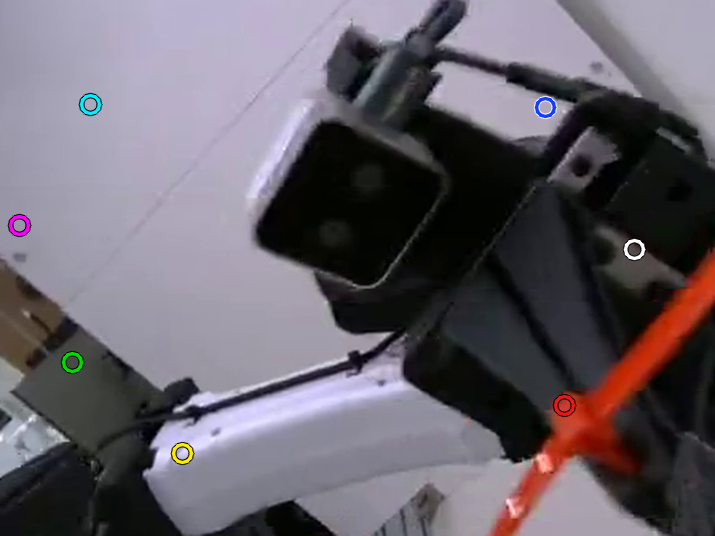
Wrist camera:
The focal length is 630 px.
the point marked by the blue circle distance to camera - 33.1 inches.
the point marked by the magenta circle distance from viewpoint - 33.5 inches.
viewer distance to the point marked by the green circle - 69.6 inches.
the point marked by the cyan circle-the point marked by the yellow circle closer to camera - The point marked by the yellow circle.
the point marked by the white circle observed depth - 6.1 inches.
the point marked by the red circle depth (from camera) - 4.6 inches.
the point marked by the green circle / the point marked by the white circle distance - 72.6 inches.
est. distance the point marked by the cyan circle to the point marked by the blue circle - 23.8 inches.
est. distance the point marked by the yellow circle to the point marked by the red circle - 9.9 inches.
